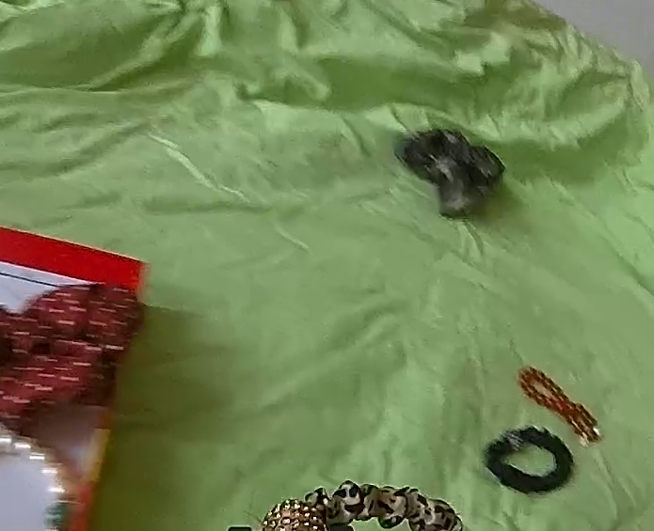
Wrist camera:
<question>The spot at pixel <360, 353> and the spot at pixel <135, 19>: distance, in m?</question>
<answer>0.415</answer>
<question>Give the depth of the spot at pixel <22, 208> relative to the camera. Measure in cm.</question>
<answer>34.6</answer>
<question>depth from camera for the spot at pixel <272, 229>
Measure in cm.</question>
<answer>40.7</answer>
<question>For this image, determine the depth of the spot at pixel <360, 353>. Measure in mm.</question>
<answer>338</answer>
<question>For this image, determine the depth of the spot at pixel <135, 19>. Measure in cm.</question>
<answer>52.6</answer>
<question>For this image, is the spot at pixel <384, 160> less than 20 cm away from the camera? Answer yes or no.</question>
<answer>no</answer>
